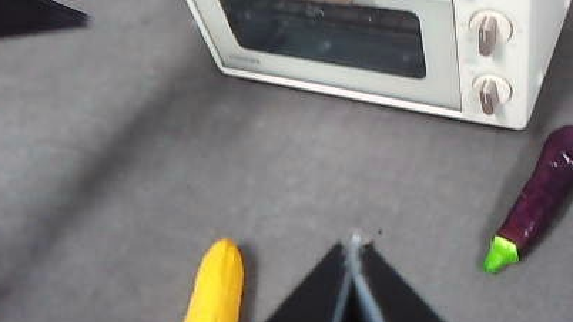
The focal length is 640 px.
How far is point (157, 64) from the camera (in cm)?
82.2
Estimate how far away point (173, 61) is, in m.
0.82
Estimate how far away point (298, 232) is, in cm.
61.9
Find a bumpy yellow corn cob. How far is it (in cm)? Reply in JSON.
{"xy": [211, 319], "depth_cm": 53.1}
